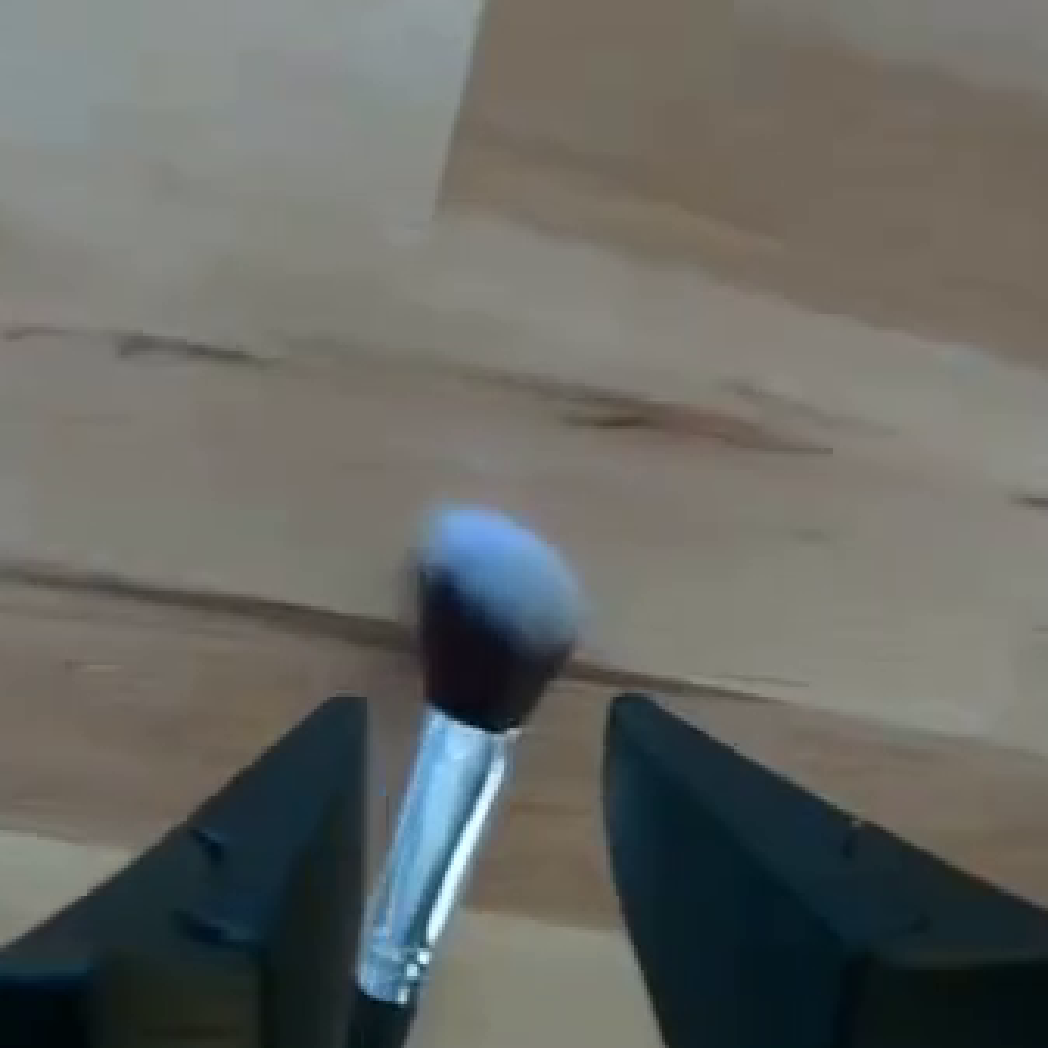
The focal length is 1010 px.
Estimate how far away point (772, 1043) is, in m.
0.07
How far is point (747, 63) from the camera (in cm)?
12.7
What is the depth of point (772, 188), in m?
0.13
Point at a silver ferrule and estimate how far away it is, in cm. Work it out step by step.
Position in the image: (464, 751)
Edges: (388, 849), (469, 872)
Apparent size = sqrt((469 - 388)^2 + (872 - 849)^2) = 84 px
Real size: about 1.2 cm
Distance = focal length * real size / apparent size = 1010 * 1.2 / 84 = 14.4 cm
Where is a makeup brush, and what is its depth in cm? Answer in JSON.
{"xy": [499, 586], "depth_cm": 14.3}
